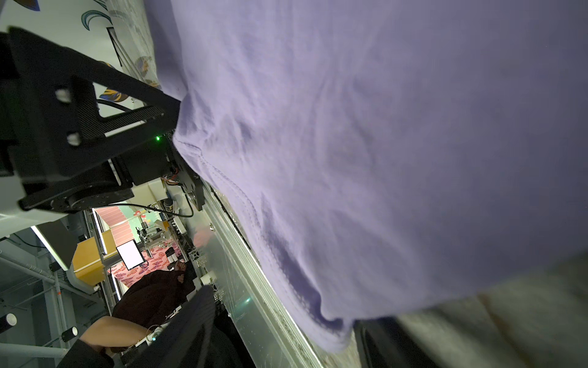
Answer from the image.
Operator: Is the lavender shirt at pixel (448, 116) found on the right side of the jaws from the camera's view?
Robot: yes
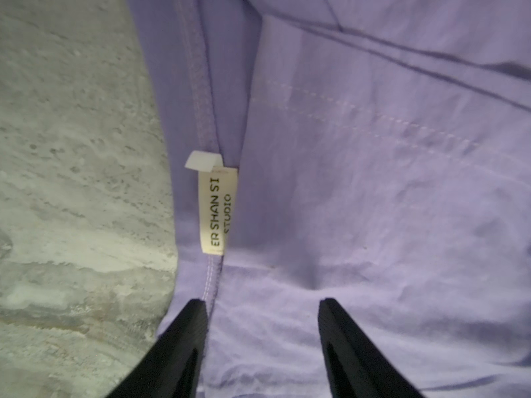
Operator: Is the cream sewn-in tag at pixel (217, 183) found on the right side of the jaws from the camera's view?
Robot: no
